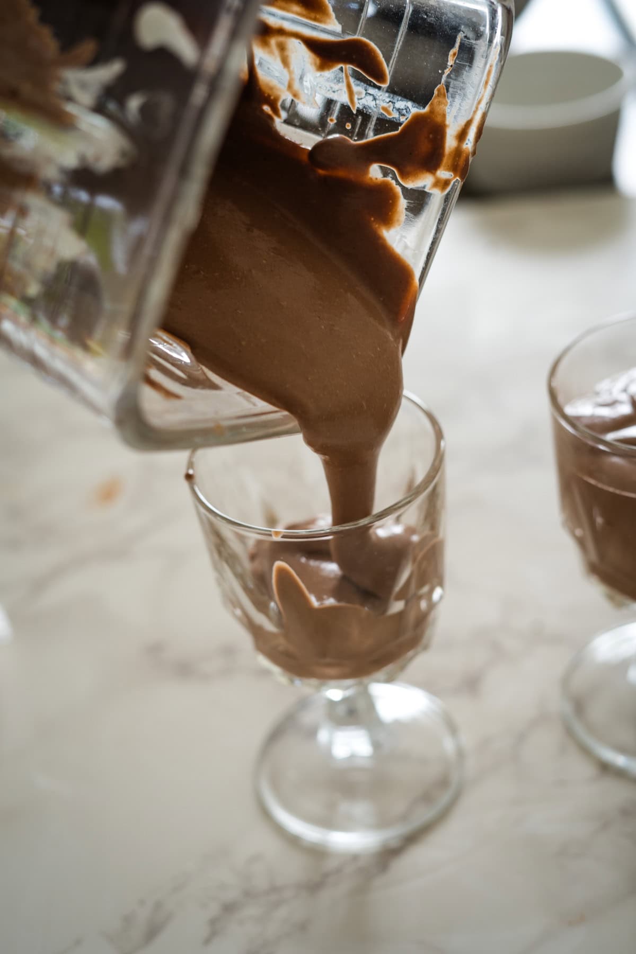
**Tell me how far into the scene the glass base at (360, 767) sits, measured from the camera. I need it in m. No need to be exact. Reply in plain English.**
The glass base at (360, 767) sits about 0.50m away.

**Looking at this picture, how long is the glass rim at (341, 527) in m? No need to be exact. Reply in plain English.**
0.07m.

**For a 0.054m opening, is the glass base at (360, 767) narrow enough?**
nope

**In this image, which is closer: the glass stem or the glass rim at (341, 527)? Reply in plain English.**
The closer one is the glass rim.

